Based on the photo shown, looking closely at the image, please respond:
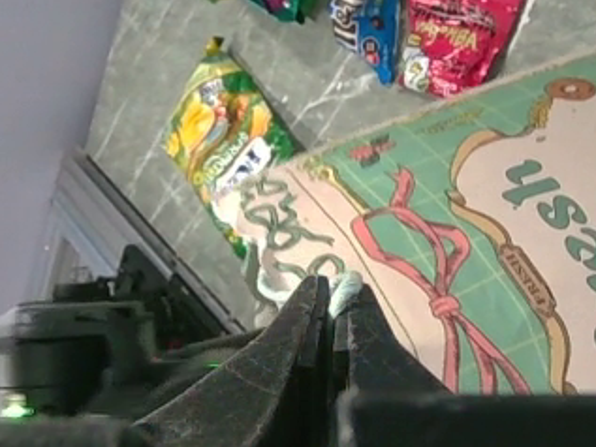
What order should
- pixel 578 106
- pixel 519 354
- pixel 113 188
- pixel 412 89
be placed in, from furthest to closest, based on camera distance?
pixel 113 188
pixel 412 89
pixel 578 106
pixel 519 354

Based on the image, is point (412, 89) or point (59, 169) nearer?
point (412, 89)

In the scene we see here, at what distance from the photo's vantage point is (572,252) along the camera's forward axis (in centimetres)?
22.0

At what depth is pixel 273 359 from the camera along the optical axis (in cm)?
10.2

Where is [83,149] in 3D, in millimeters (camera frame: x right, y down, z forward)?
(-272, -95, 969)

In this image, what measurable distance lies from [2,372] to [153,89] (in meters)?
0.540

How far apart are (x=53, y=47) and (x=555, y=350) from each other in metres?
0.790

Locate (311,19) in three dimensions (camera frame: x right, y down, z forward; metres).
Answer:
(0.012, -0.174, 0.627)

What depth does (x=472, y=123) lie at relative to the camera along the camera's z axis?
25.3cm

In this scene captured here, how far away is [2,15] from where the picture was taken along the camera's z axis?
820 millimetres

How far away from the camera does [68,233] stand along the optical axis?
37.64 inches

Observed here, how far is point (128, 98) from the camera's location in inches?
33.61

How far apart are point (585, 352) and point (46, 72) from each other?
800 millimetres

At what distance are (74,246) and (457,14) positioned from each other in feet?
2.017

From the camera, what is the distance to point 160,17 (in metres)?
0.801

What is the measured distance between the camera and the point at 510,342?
0.679 ft

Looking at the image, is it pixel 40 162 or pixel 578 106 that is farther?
pixel 40 162

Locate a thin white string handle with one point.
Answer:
(346, 301)
